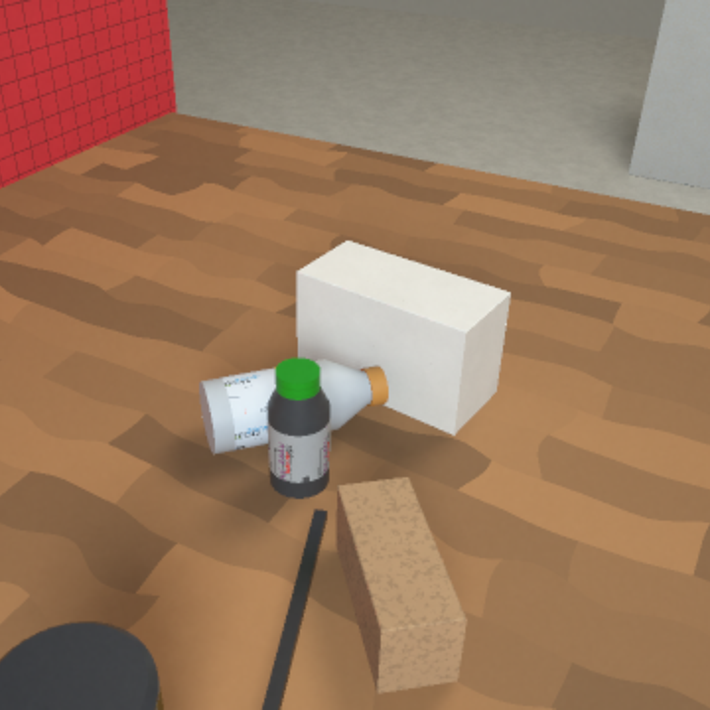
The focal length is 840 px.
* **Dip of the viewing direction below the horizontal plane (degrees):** 34
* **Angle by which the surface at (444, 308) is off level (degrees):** 0
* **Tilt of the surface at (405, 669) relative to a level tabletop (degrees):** 90
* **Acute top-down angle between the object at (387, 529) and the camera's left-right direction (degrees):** 77
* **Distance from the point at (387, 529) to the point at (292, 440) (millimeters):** 99
